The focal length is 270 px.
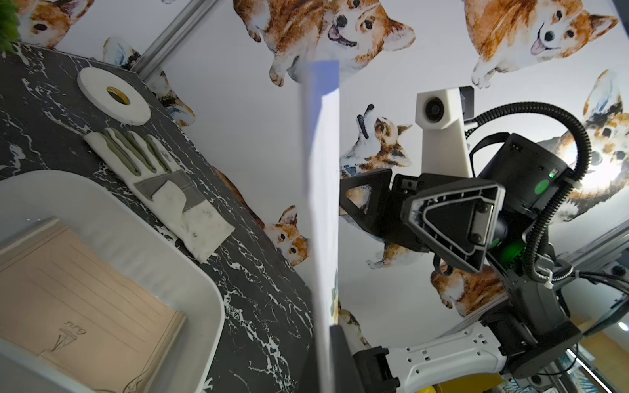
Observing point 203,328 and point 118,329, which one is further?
point 203,328

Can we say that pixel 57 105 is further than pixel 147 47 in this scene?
No

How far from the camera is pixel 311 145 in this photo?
63 millimetres

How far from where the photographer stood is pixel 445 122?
0.222 metres

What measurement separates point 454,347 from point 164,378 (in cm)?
42.5

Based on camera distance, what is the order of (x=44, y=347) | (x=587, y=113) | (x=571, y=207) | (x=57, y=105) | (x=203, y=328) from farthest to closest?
(x=571, y=207) → (x=587, y=113) → (x=57, y=105) → (x=203, y=328) → (x=44, y=347)

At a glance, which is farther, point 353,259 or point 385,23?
point 353,259

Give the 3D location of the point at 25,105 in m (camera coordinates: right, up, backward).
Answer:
(-0.384, 0.114, -0.374)

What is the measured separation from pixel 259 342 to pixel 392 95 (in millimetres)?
574

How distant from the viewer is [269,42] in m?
0.651

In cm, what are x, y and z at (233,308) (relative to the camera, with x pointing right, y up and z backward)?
(-13.6, -17.7, -46.5)

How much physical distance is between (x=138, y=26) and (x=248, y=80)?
0.243 metres

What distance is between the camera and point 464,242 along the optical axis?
18.6cm

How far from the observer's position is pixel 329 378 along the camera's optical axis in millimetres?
66

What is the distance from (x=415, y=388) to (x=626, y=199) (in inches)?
27.07

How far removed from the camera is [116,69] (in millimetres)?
597

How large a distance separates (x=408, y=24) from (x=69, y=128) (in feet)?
2.204

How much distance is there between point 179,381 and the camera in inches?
11.19

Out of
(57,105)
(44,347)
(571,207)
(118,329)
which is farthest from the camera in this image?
(571,207)

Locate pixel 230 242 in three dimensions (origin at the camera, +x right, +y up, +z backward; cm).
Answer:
(-17.2, -8.8, -56.6)

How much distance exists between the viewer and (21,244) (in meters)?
0.272

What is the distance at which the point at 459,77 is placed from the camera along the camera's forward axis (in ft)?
1.991

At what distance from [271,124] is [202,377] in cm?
54.2
